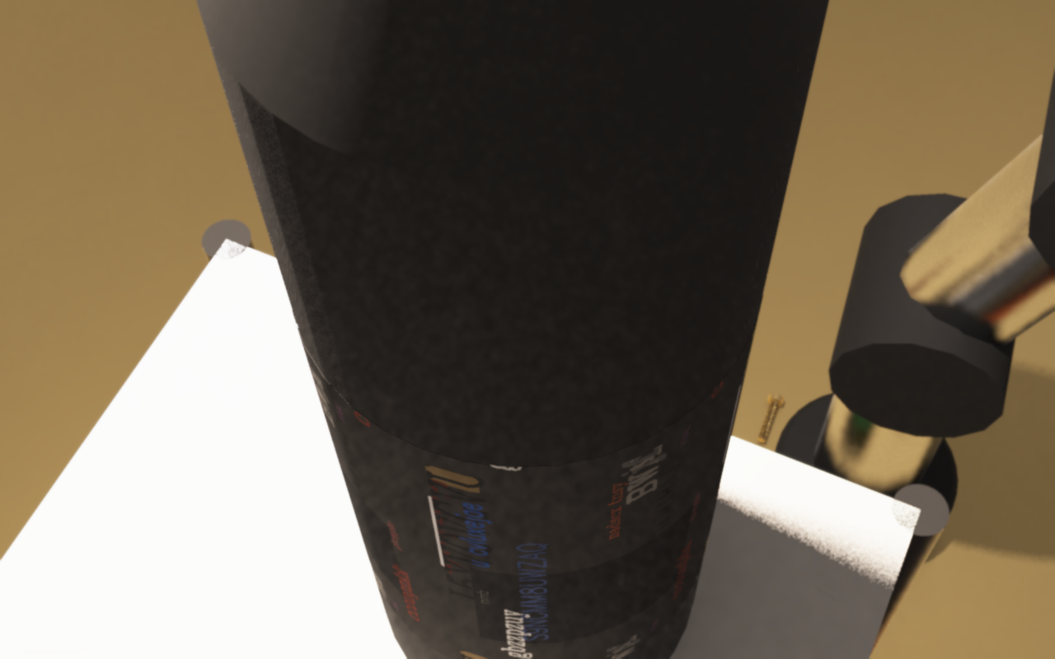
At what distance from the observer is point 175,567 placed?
392mm

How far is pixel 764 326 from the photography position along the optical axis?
0.90m

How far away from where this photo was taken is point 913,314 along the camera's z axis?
62.8cm

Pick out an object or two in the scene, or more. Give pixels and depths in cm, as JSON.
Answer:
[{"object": "bolt", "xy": [770, 415], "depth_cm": 86.2}]

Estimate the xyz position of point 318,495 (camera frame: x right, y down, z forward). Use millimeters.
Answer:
(-60, 48, 403)

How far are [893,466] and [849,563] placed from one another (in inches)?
14.50

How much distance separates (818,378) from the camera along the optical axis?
2.896 ft

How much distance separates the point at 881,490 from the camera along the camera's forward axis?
0.77 m

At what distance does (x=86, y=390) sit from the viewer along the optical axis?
88.9cm

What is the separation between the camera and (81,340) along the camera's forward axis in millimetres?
909

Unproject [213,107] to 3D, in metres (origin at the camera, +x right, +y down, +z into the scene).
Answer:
(-0.228, -0.161, 1.012)

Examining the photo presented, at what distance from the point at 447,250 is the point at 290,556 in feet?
0.76

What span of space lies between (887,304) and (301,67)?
19.94 inches

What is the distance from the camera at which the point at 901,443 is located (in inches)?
28.29

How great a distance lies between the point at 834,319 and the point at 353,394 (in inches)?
27.89

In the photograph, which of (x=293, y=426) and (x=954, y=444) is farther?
(x=954, y=444)

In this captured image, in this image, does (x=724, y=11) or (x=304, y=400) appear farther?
(x=304, y=400)

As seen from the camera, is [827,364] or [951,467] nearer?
[951,467]
